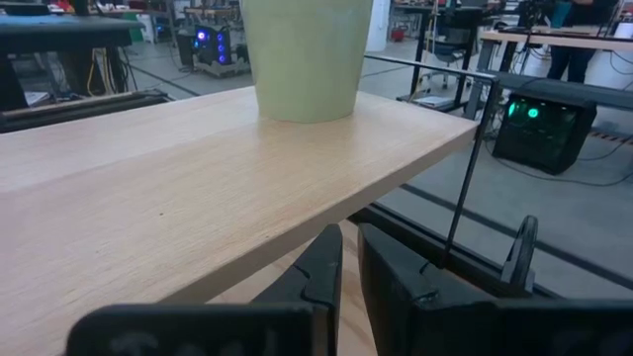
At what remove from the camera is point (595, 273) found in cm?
136.2

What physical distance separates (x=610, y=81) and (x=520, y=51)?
0.823m

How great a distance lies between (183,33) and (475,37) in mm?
3549

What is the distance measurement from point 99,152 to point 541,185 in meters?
2.404

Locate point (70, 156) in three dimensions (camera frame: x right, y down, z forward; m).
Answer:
(-0.135, -0.012, 0.175)

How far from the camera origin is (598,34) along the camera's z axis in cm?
204.4

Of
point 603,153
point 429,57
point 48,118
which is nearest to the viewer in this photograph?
point 48,118

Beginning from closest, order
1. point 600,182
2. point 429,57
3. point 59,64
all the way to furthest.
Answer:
point 600,182
point 59,64
point 429,57

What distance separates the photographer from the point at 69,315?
3.53 inches

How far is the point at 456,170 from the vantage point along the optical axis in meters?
2.196

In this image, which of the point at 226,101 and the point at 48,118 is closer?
the point at 226,101

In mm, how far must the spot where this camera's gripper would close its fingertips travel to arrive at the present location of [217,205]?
61

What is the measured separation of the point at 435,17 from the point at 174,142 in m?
3.010

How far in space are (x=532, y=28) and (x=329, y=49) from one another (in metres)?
2.796

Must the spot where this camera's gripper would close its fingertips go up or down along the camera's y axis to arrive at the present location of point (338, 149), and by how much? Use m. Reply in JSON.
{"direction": "up", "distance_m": 0.036}

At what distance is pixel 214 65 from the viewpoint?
3.856 m

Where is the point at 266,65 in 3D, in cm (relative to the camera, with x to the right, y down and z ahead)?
(-3.4, -7.7, 21.7)

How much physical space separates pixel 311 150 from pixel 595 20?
2939 millimetres

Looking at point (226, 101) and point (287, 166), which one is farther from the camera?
point (226, 101)

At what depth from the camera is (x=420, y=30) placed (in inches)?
112.97

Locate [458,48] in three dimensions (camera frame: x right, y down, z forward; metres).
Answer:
(1.423, -1.312, 3.217)

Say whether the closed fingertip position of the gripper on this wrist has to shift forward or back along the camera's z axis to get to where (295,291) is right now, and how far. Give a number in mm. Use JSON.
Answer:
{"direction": "back", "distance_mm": 47}

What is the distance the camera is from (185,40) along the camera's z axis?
424.1cm

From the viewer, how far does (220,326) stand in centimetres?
3.5

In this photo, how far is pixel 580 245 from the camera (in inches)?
59.90

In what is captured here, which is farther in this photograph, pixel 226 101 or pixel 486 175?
pixel 486 175

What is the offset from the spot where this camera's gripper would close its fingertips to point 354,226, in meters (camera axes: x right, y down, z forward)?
(0.032, 0.035, 0.255)
